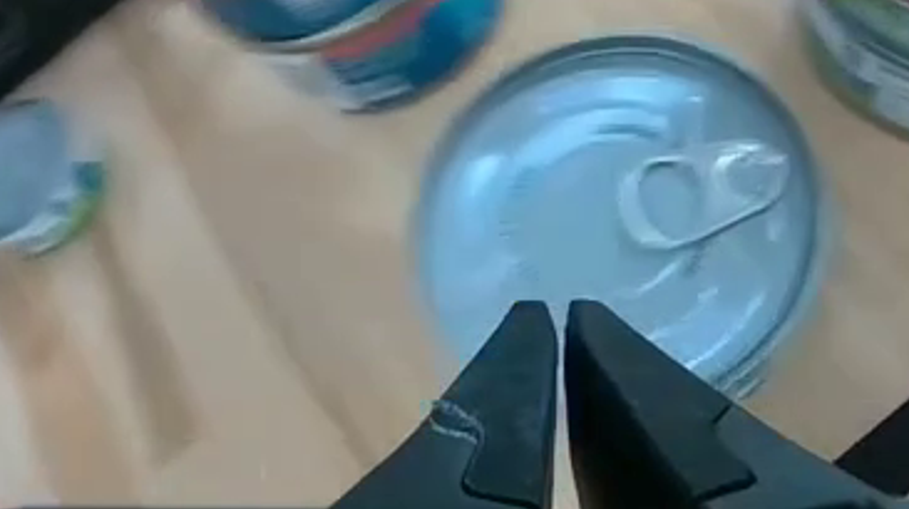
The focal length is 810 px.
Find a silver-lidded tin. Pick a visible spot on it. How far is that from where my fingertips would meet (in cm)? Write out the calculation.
Where the fingertips would meet: pixel (573, 342), depth ≈ 10.9 cm
Silver-lidded tin: pixel (624, 237), depth ≈ 16.7 cm
Forward = object depth - fingertip depth = 16.7 - 10.9 = 5.8 cm
Right of the fingertips ≈ 1.6 cm
Down from the fingertips ≈ -1.2 cm
Straight-line distance = sqrt(forward^2 + right^2 + down^2) = sqrt(5.8^2 + 1.6^2 + (-1.2)^2) = 6.1 cm
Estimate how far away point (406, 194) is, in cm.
39.6
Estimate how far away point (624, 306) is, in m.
0.16
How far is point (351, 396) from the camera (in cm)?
36.5
